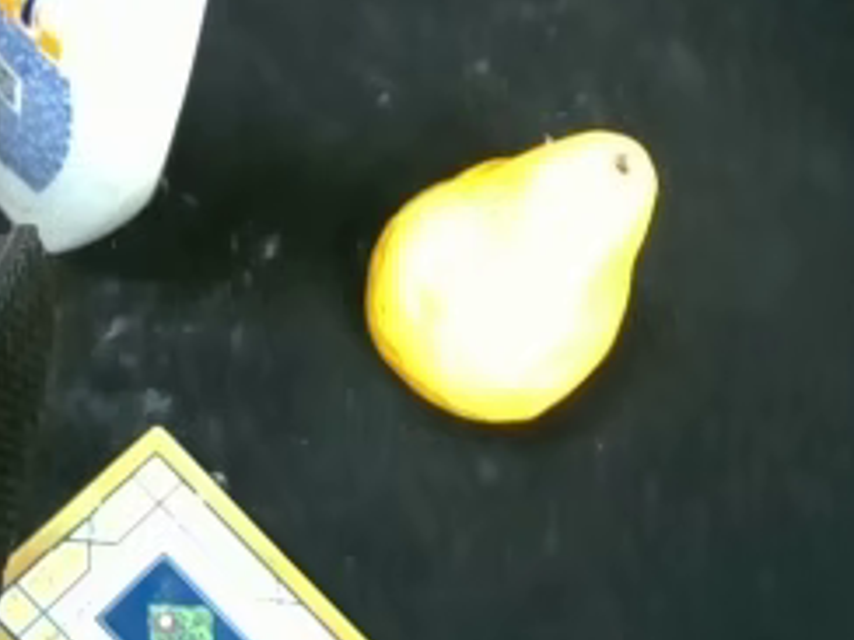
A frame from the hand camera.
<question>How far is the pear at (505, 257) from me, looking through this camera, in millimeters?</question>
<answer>I'd say 280 millimeters.</answer>
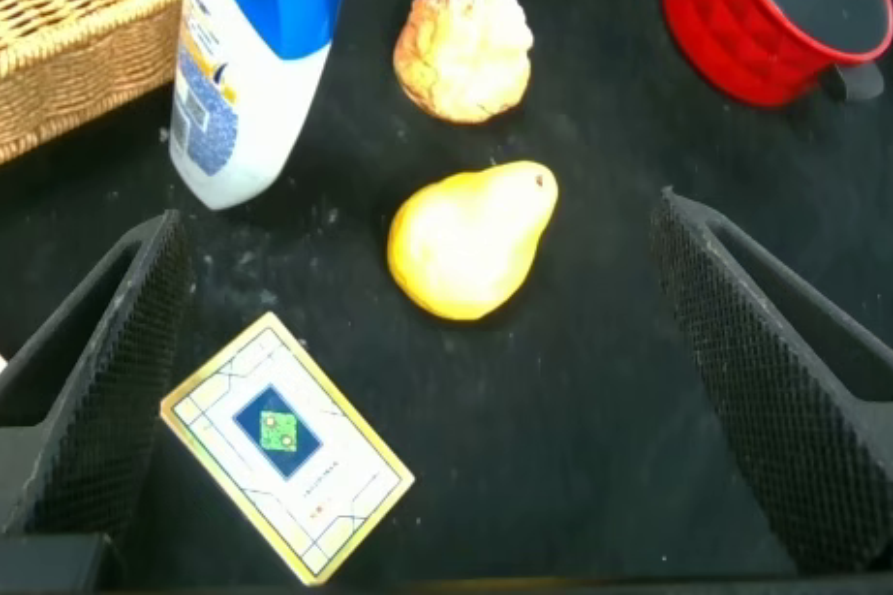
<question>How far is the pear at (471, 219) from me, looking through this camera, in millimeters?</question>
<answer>I'd say 276 millimeters.</answer>
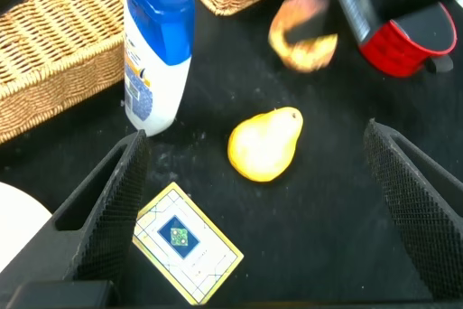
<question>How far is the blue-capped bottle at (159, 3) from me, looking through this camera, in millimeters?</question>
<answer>I'd say 159 millimeters.</answer>
